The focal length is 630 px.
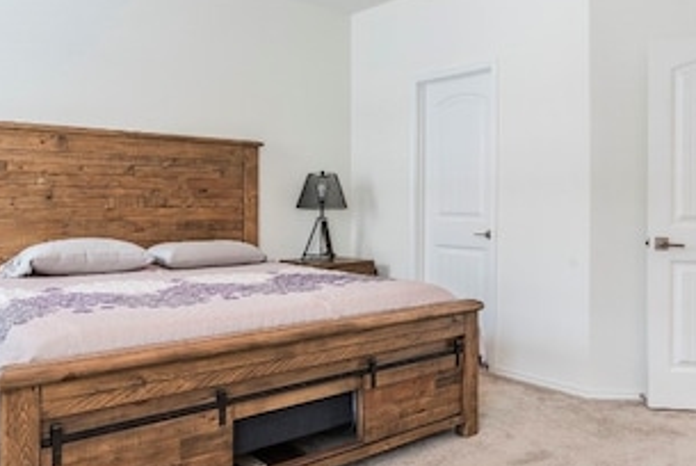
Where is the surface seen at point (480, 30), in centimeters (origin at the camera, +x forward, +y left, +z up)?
(416, -90, 137)

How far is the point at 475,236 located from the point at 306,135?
157 centimetres

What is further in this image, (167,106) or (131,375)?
(167,106)

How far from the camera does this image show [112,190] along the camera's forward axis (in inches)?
158

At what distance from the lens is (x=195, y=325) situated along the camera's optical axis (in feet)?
7.28

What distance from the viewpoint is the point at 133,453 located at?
204 cm

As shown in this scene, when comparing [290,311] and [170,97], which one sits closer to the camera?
[290,311]

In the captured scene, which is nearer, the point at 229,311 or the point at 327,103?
the point at 229,311

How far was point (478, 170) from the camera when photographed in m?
4.36

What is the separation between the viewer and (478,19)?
4176 mm

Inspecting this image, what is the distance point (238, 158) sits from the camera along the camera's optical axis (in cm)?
455

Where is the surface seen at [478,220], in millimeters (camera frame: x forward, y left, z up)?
(4370, -917, 98)

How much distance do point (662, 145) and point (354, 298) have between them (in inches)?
77.0

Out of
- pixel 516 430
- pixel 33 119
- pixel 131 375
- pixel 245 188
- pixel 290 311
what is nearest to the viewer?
pixel 131 375

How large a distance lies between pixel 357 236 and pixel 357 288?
8.19 feet

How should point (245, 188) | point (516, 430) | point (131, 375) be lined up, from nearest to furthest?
point (131, 375), point (516, 430), point (245, 188)

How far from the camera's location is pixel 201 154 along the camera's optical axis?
439 cm

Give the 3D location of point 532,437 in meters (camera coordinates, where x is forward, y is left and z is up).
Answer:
(2.98, -0.88, -0.95)

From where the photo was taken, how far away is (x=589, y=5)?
3.48m

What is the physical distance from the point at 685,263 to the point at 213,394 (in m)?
2.57

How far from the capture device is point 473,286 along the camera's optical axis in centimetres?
444

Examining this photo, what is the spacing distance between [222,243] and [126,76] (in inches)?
50.2

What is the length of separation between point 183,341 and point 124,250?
153 centimetres
